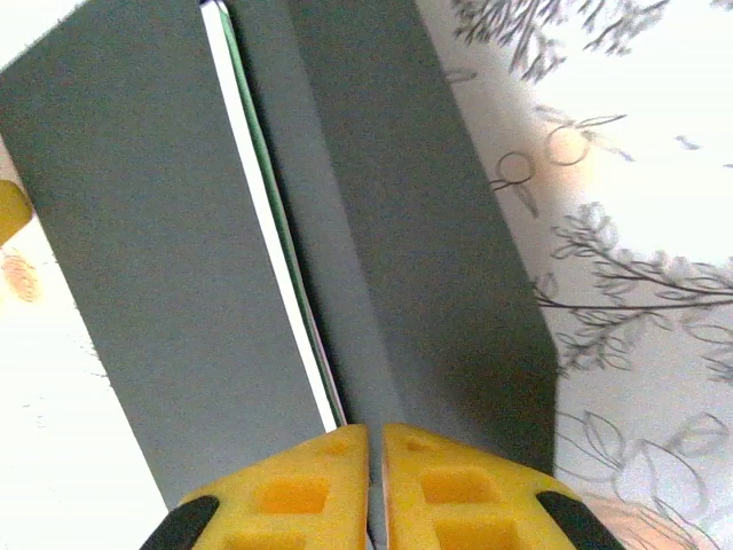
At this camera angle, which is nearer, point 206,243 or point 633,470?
point 633,470

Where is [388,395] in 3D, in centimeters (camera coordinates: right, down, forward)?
(0.5, 3.0, 11.0)

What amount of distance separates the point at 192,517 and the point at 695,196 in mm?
88

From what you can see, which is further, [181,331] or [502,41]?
[181,331]

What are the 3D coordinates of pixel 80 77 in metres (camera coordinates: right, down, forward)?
(-0.080, -0.055, 0.123)

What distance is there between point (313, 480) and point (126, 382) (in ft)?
0.419

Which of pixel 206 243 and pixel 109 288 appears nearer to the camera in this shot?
pixel 206 243

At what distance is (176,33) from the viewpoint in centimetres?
10.2

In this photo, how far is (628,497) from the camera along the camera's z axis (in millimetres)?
92

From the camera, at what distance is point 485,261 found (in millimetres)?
88

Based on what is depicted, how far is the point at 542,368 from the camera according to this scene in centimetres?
9.0

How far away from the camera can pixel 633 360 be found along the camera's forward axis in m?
0.082

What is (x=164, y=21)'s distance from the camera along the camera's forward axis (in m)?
0.103

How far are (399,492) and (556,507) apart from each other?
0.071ft

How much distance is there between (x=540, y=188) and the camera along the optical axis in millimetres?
80

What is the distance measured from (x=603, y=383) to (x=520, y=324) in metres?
0.019

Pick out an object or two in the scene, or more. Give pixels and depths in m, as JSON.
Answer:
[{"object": "letter", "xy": [272, 229], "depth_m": 0.104}]

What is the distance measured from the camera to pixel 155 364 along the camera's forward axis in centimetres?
15.3
